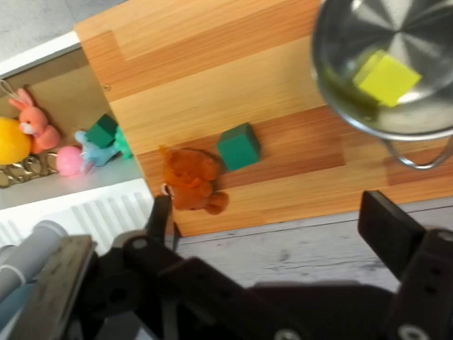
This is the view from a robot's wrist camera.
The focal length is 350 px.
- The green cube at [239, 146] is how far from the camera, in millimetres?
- The estimated depth of the green cube at [239, 146] from the camera is 296 millimetres.
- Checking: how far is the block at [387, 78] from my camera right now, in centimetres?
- The block at [387, 78] sits 24.2 centimetres from the camera.
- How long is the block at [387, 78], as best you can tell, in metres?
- The true length of the block at [387, 78], not its pixel size, is 0.041 metres.
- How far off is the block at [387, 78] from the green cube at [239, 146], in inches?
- Measured in 3D, the distance from the green cube at [239, 146] to the block at [387, 78] is 4.8 inches.
